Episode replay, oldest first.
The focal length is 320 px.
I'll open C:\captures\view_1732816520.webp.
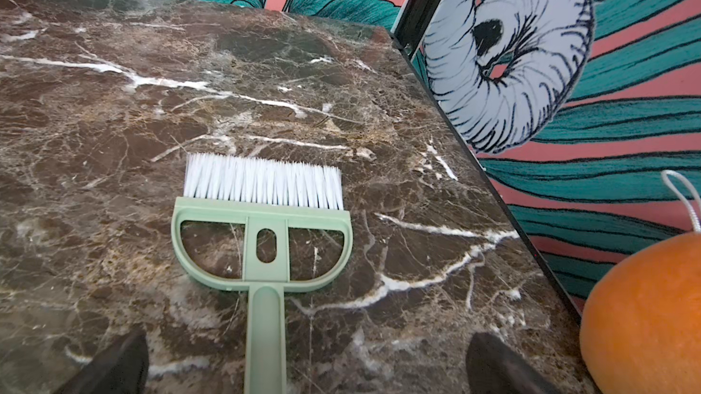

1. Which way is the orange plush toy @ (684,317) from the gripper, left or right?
right
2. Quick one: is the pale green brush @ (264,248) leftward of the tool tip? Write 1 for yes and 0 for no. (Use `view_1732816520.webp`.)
1
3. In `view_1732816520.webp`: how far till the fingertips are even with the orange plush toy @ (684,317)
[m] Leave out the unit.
0.040
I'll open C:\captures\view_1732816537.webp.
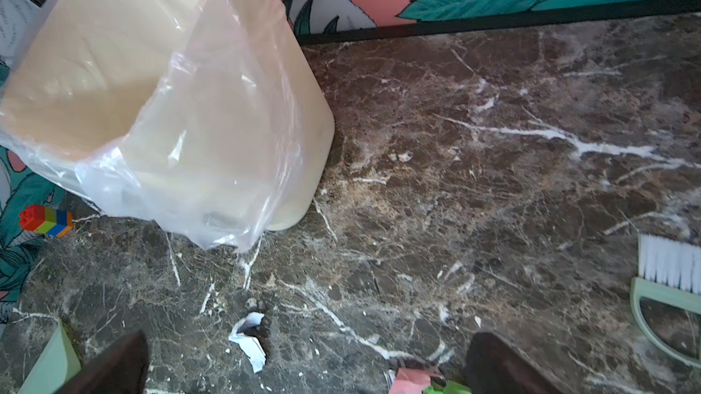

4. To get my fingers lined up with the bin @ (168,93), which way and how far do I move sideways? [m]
0.078 left
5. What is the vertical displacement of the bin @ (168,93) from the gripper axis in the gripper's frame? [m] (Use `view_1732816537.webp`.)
0.038 up
